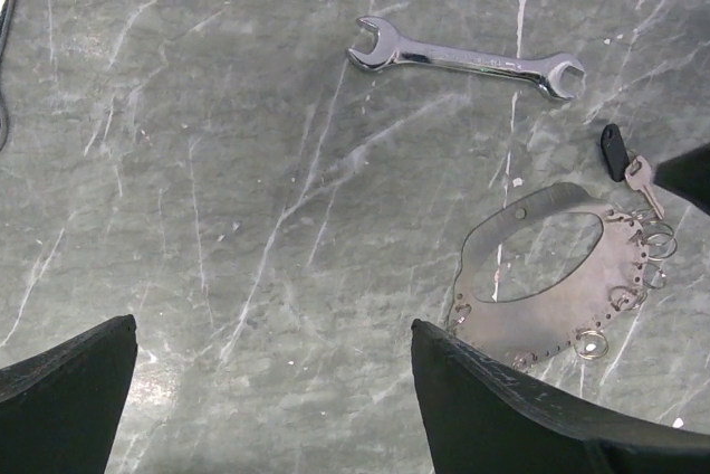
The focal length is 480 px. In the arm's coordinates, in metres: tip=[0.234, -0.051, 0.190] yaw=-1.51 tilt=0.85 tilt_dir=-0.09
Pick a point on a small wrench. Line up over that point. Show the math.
Small wrench: at (395, 50)
Spot straight below the gripper: (238, 282)
Gap right in the picture ~ 0.105 m
Gap up in the picture ~ 0.157 m
Picture right, in the arm's axes = (cos(yaw), sin(yaw)) = (cos(-1.51), sin(-1.51)) = (0.061, -0.998)
Picture up, in the arm's axes = (-sin(yaw), cos(yaw)) = (0.998, 0.061)
Move = gap right * picture right + gap up * picture up = 0.105 * (0.061, -0.998) + 0.157 * (0.998, 0.061) = (0.163, -0.095) m
Goal = tip + move = (0.234, -0.051) + (0.163, -0.095) = (0.397, -0.146) m
Distance to move = sqrt(0.163**2 + (-0.095)**2) = 0.189 m
Lined up to begin with (within 0.02 m)? 0.189 >= 0.02, so no
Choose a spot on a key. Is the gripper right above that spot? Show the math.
Key: at (639, 172)
Spot straight below the gripper: (238, 282)
Gap right in the picture ~ 0.298 m
Gap up in the picture ~ 0.082 m
Picture right, in the arm's axes = (cos(yaw), sin(yaw)) = (cos(-1.51), sin(-1.51)) = (0.061, -0.998)
Picture up, in the arm's axes = (-sin(yaw), cos(yaw)) = (0.998, 0.061)
Move = gap right * picture right + gap up * picture up = 0.298 * (0.061, -0.998) + 0.082 * (0.998, 0.061) = (0.100, -0.292) m
Goal = tip + move = (0.234, -0.051) + (0.100, -0.292) = (0.334, -0.343) m
Distance to move = sqrt(0.100**2 + (-0.292)**2) = 0.309 m
Lined up (within 0.02 m)? 0.309 >= 0.02, so no
